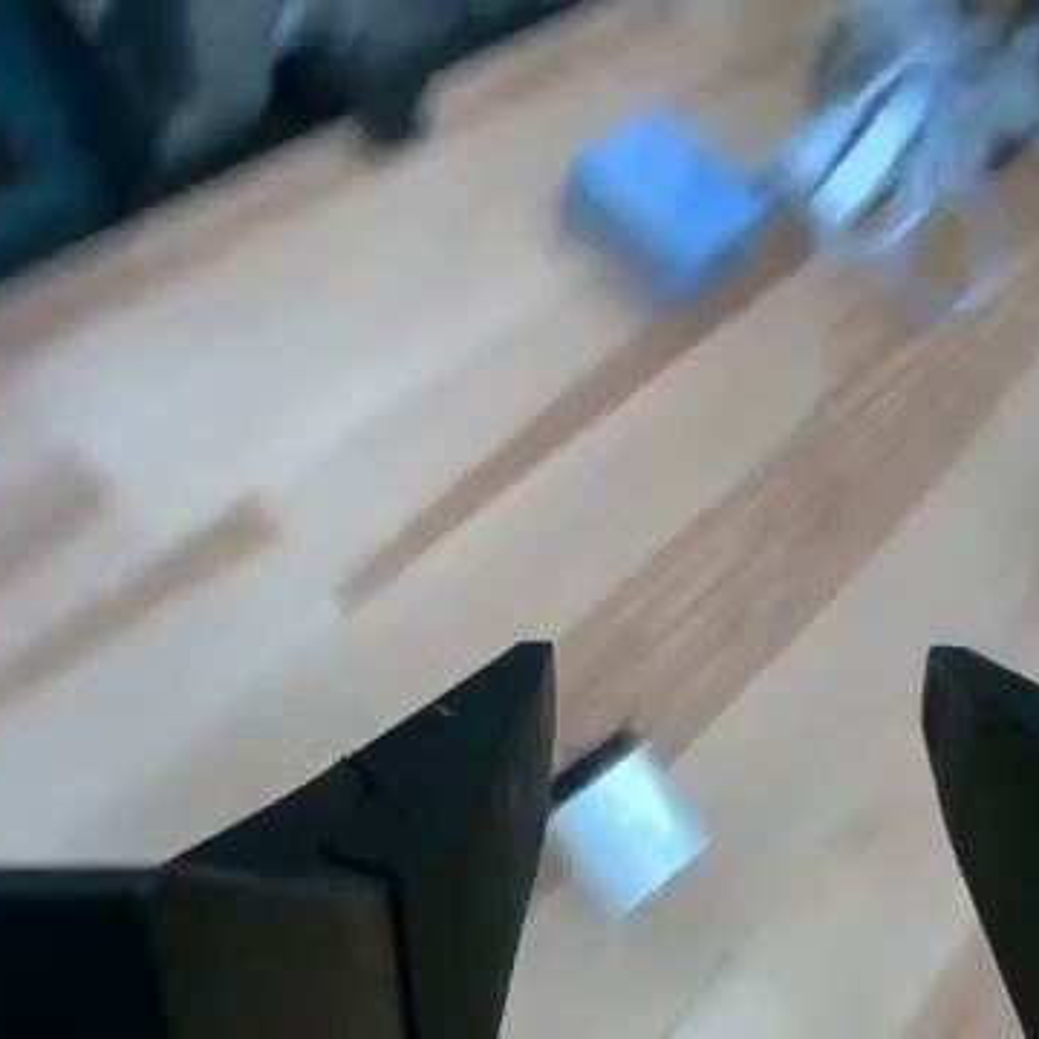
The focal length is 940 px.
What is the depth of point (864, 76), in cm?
35.9
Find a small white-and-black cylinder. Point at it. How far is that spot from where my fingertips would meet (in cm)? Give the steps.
Where the fingertips would meet: at (744, 683), depth ≈ 10.9 cm
Small white-and-black cylinder: at (627, 826), depth ≈ 21.5 cm
Ahead = object depth - fingertip depth = 21.5 - 10.9 = 10.6 cm
Right of the fingertips ≈ -1.7 cm
Down from the fingertips ≈ 5.1 cm
Straight-line distance = sqrt(ahead^2 + right^2 + down^2) = sqrt(10.6^2 + (-1.7)^2 + 5.1^2) = 11.9 cm
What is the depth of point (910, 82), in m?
0.347
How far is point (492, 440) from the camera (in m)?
0.285
